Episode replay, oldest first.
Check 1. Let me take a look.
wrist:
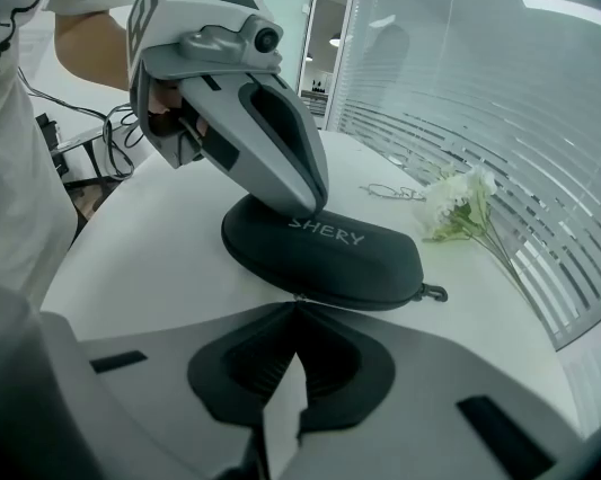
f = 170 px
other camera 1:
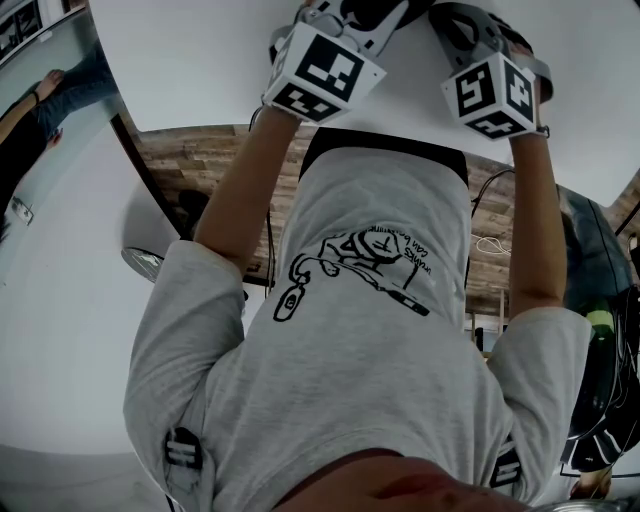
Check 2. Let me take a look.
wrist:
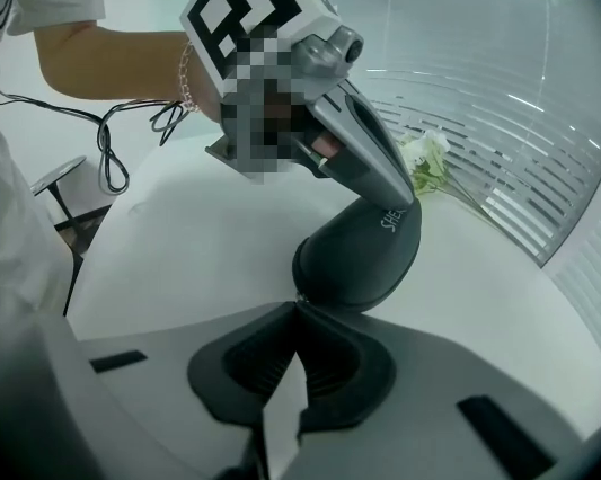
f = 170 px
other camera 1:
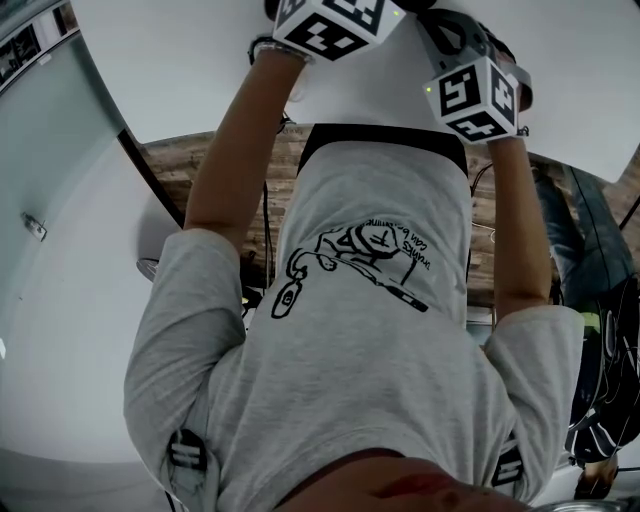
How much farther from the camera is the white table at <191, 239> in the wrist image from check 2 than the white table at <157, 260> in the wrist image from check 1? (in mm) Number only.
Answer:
35
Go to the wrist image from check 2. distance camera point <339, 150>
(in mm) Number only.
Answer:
107
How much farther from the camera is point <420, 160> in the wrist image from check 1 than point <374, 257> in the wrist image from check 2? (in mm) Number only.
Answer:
226
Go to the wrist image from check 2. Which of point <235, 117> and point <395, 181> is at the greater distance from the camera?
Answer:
point <395, 181>
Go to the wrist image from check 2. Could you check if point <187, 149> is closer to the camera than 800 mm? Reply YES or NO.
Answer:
YES
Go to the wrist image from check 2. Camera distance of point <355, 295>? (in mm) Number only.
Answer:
105
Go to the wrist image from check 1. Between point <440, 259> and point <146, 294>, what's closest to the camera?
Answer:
point <146, 294>
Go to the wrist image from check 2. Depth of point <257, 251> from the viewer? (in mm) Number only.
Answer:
160
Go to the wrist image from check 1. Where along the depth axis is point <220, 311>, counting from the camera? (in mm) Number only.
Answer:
117
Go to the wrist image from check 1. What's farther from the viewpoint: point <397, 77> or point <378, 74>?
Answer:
point <378, 74>
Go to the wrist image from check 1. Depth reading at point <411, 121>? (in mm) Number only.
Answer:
337
